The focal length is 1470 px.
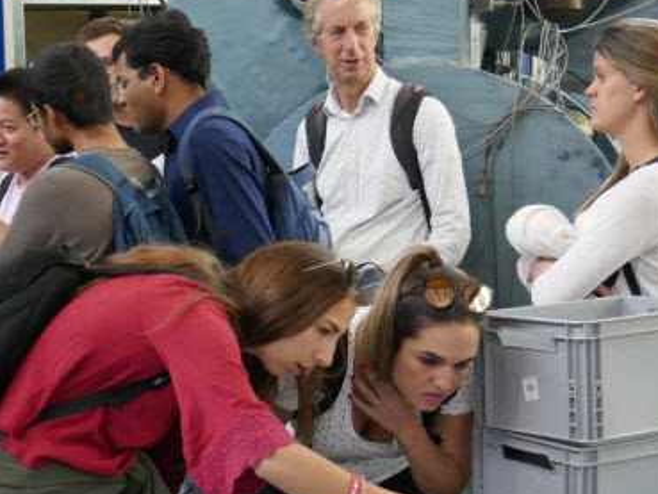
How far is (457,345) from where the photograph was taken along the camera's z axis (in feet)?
7.61

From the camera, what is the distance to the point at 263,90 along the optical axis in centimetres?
474

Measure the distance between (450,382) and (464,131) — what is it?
194 cm

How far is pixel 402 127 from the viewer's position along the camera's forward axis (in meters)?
3.64

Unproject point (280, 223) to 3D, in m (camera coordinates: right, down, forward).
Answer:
(-0.10, -0.05, 3.12)

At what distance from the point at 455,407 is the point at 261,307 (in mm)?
390

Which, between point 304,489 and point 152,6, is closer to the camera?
point 304,489

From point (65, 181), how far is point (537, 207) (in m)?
0.90

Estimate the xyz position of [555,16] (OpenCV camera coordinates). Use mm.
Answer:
(702, -717, 4733)

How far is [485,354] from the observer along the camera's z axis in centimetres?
238

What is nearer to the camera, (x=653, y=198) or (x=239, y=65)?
(x=653, y=198)

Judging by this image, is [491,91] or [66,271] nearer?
[66,271]

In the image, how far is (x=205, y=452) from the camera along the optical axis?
204 cm

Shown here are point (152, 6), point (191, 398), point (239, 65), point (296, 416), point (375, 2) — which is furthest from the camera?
point (152, 6)

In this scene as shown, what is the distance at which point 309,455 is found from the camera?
2079 mm

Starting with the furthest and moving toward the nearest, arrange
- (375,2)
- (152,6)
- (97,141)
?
(152,6) > (375,2) > (97,141)

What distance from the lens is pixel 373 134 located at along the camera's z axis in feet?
12.1

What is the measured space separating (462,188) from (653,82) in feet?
3.20

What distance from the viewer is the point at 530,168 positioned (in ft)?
13.6

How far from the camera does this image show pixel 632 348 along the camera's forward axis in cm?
225

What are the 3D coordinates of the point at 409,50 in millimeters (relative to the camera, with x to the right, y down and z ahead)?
(230, -568, 4347)

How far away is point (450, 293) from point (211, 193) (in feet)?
2.68

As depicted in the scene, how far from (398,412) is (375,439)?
0.44 ft
